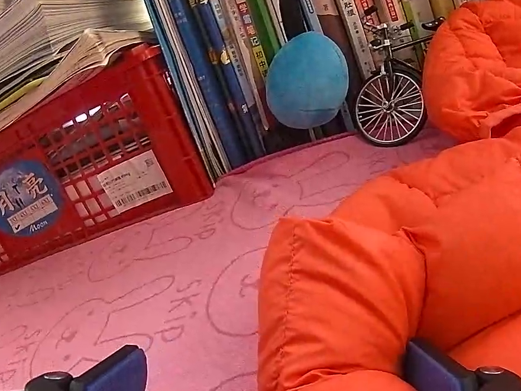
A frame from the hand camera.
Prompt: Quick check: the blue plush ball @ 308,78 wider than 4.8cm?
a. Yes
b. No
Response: a. Yes

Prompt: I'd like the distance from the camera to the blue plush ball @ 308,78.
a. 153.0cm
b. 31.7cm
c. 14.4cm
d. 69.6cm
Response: b. 31.7cm

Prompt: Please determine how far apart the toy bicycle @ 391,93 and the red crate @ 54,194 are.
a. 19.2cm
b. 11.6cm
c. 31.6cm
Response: c. 31.6cm

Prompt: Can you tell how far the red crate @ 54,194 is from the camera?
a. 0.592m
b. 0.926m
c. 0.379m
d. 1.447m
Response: c. 0.379m

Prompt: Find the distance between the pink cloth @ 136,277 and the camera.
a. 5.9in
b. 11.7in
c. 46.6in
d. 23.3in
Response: b. 11.7in

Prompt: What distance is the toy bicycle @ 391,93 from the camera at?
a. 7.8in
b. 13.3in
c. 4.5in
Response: b. 13.3in

